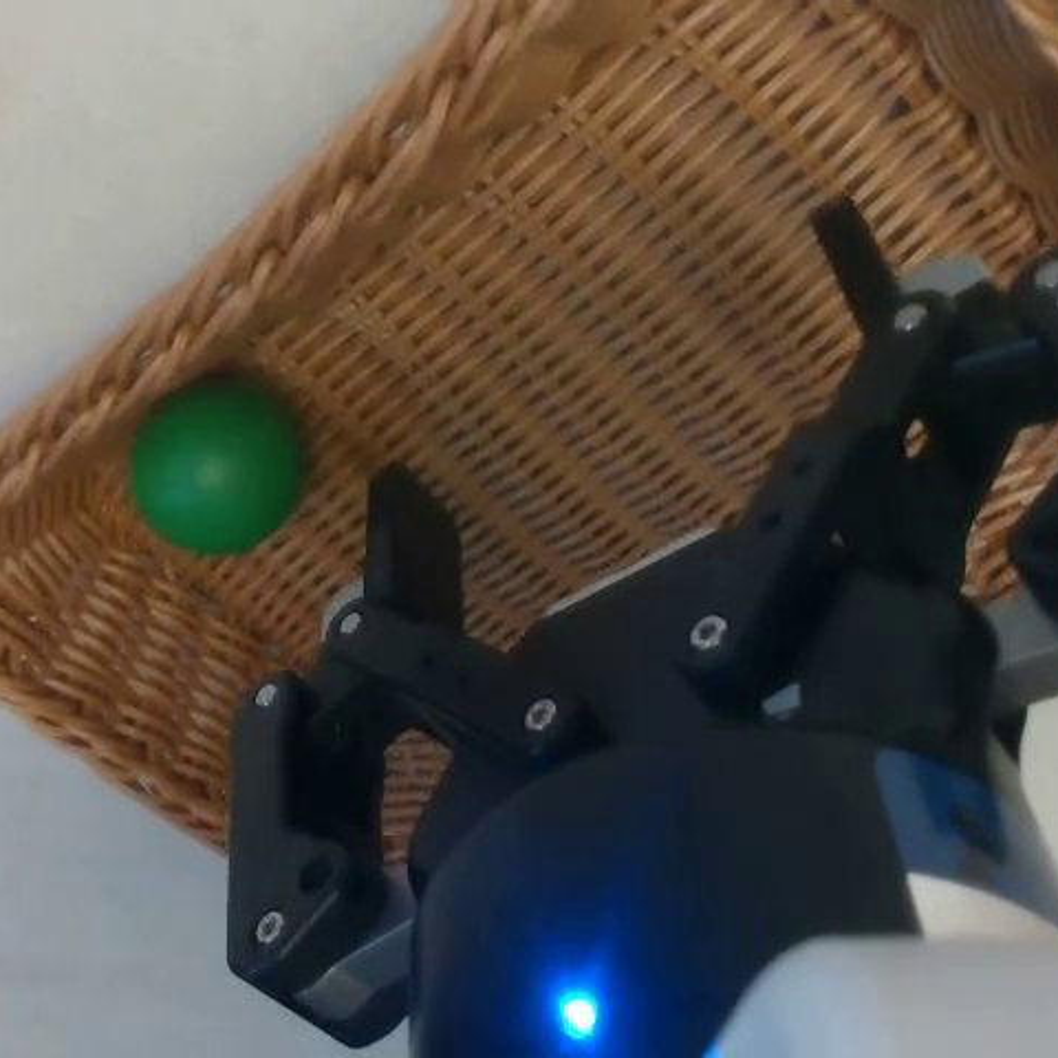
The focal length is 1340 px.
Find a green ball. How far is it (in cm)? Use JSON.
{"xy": [214, 461], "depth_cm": 31.4}
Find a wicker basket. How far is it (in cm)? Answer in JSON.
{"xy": [104, 662], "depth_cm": 36.9}
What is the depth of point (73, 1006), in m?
0.570
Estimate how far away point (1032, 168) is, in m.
0.281
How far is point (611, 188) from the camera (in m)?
0.302
